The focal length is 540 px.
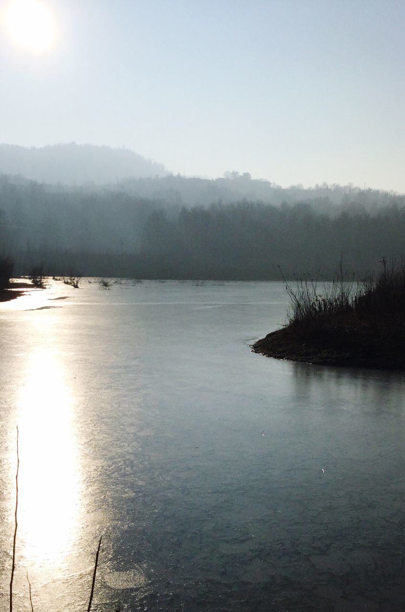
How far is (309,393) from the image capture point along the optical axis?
236 inches

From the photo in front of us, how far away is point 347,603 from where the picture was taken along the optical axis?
2.09 meters

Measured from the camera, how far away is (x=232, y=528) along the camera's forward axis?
2.70 metres

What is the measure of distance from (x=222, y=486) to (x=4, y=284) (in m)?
28.5

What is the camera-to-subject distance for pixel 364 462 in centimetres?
373

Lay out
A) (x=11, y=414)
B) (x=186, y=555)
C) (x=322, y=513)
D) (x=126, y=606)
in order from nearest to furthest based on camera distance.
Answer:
(x=126, y=606), (x=186, y=555), (x=322, y=513), (x=11, y=414)

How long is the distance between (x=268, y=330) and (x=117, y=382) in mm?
6772

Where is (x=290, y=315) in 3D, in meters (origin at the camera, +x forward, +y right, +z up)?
(15.65, 2.56, -0.29)

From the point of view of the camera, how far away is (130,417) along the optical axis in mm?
4855

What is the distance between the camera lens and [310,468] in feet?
11.8

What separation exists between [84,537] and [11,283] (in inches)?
1379

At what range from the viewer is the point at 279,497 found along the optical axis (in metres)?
3.09

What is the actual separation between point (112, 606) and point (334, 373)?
5.74 meters

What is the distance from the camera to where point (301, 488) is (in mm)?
3234

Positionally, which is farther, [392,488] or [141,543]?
[392,488]

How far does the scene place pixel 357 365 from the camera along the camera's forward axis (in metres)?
7.85

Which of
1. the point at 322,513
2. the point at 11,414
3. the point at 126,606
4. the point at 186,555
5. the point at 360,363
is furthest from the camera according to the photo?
the point at 360,363

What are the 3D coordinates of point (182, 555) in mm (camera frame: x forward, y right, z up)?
(2422, -88, -1125)

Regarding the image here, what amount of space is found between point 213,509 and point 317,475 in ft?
2.88

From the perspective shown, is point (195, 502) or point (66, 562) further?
point (195, 502)

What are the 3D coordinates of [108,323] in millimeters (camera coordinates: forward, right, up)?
(13977, -2452, -454)

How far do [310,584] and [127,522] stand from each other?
98cm

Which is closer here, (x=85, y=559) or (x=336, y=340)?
(x=85, y=559)
